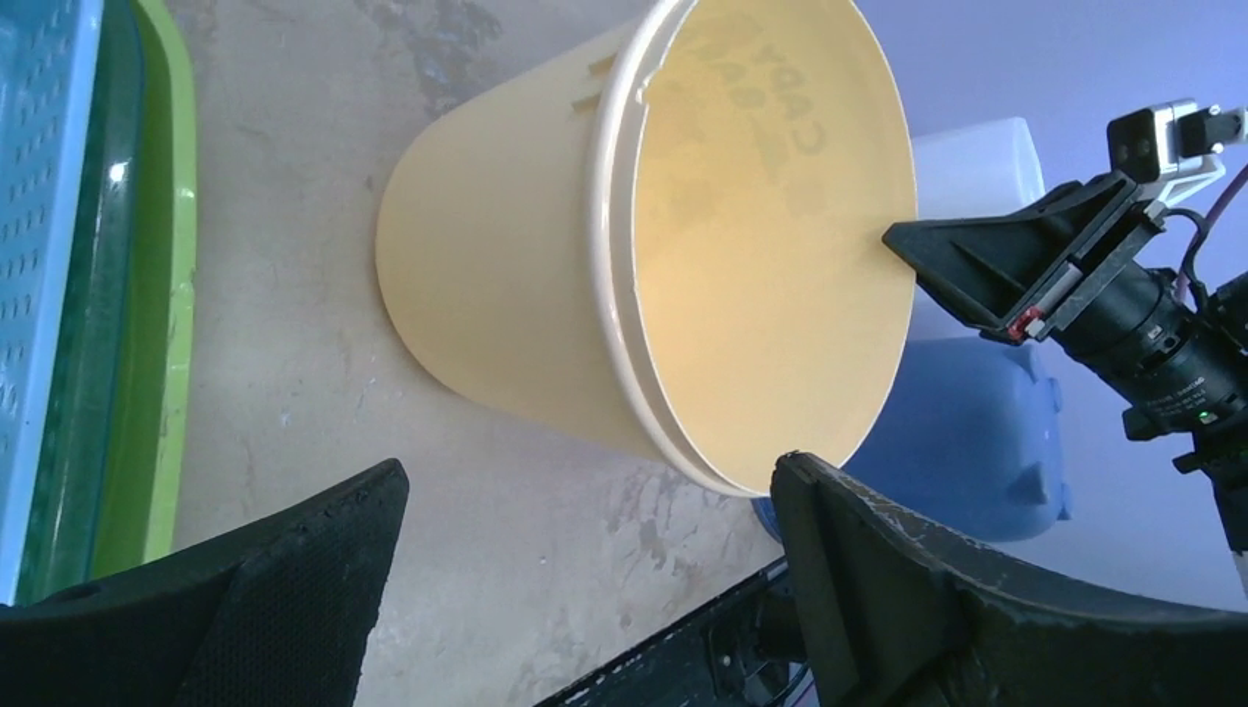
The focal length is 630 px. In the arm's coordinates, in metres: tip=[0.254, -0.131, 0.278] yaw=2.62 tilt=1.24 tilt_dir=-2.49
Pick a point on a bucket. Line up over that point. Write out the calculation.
Bucket: pixel (590, 251)
Spot straight below the gripper: (225, 485)
Offset right in the image ≈ 0.035 m
Offset up in the image ≈ 0.077 m
Image right, in the arm's axes = (cos(yaw), sin(yaw)) = (cos(2.62), sin(2.62)) = (-0.867, 0.498)
Image up, in the arm's axes = (-sin(yaw), cos(yaw)) = (-0.498, -0.867)
Move = offset right × image right + offset up × image up = 0.035 × (-0.867, 0.498) + 0.077 × (-0.498, -0.867) = (-0.069, -0.049) m
New position = tip + move = (0.254, -0.131) + (-0.069, -0.049) = (0.185, -0.180) m
Distance to move = √((-0.069)² + (-0.049)²) = 0.085 m
Lined up before the move (within 0.02 m)? 0.085 ≥ 0.02, so no
